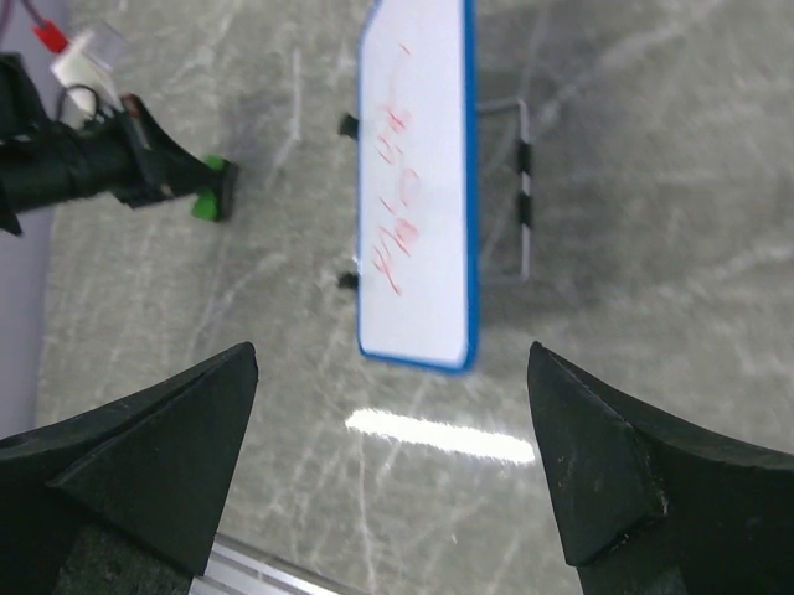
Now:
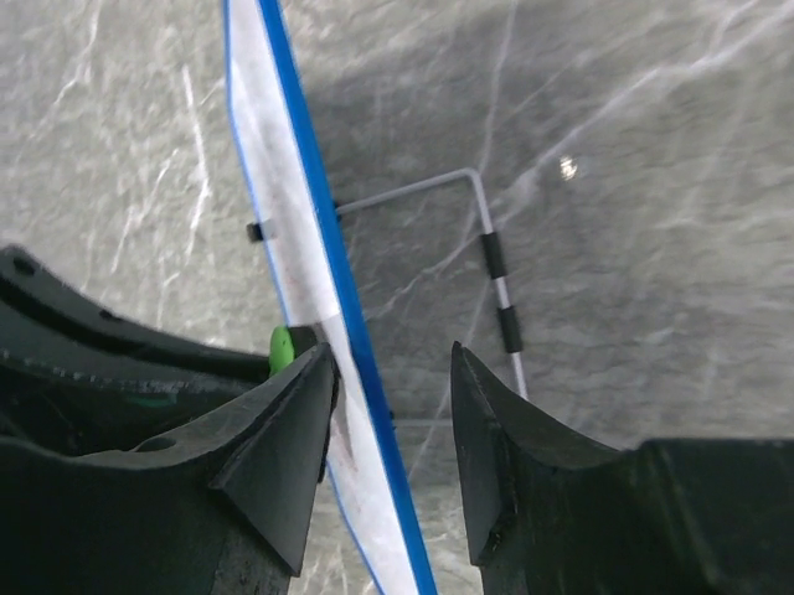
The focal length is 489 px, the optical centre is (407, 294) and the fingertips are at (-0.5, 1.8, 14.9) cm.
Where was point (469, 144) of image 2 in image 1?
[512, 87]
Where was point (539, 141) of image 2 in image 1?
[559, 84]
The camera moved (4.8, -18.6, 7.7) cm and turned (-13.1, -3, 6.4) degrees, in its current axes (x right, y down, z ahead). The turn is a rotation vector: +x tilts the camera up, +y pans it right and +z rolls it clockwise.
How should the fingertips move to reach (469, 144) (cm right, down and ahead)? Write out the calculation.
Same point in image 1: (512, 87)
Lens distortion: small
Without the rotation = (512, 87) rotated by (13.1, 3, -6.4) degrees = (522, -80)
Shift in y = -80 - 144 = -224 px
Pixels from centre = -80 - 294 = -374 px
Depth = (focal length * move down - pixels from centre * move ahead) / shift = (489 * (-18.6) - (-374) * 7.7) / (-224) = (-9095.4 - (-2879.8)) / (-224) = -6215.6 / (-224) = 27.7 cm
Right of the camera = (x - centre x) * depth / focal length = (469 - 407) * 27.7 / 489 = 3.5 cm
Down from the camera = (y - centre y) * depth / focal length = (144 - 294) * 27.7 / 489 = -8.5 cm
From the fingertips = (right, down, depth) - fingertips = (3.5, -8.5, 27.7) - (-0.5, 1.8, 14.9) = (4.0, -10.3, 12.8) cm
Would the fingertips close on that exact spot? no
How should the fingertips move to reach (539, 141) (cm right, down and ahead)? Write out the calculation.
Same point in image 1: (559, 84)
Lens distortion: small
Without the rotation = (559, 84) rotated by (13.1, 3, -6.4) degrees = (577, -92)
Shift in y = -92 - 141 = -233 px
Pixels from centre = -92 - 294 = -386 px
Depth = (focal length * move down - pixels from centre * move ahead) / shift = (489 * (-18.6) - (-386) * 7.7) / (-233) = (-9095.4 - (-2972.2)) / (-233) = -6123.2 / (-233) = 26.3 cm
Right of the camera = (x - centre x) * depth / focal length = (539 - 407) * 26.3 / 489 = 7.1 cm
Down from the camera = (y - centre y) * depth / focal length = (141 - 294) * 26.3 / 489 = -8.2 cm
From the fingertips = (right, down, depth) - fingertips = (7.1, -8.2, 26.3) - (-0.5, 1.8, 14.9) = (7.6, -10.0, 11.4) cm
Would the fingertips close on that exact spot? no
